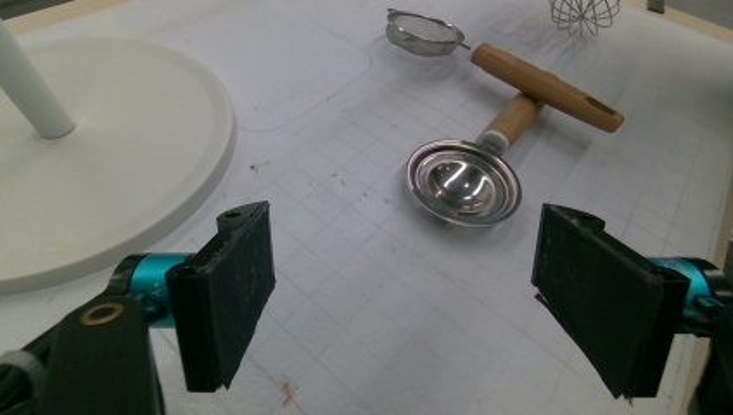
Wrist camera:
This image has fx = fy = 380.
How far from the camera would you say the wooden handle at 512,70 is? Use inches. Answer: Its depth is about 11.1 in.
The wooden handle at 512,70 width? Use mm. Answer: 20 mm or so.
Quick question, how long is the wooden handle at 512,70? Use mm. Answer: 119 mm.
